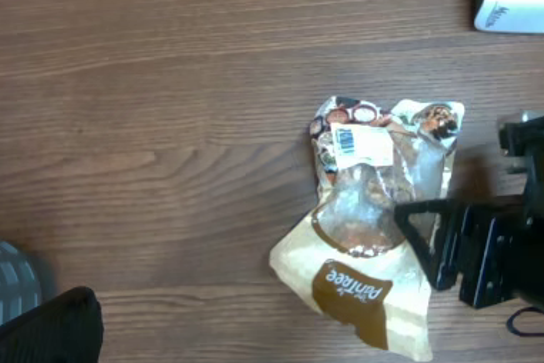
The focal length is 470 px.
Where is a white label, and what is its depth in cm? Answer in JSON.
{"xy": [363, 145], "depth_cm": 39.2}
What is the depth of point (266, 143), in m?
0.429
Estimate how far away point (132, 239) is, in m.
0.416
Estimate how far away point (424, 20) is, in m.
0.447
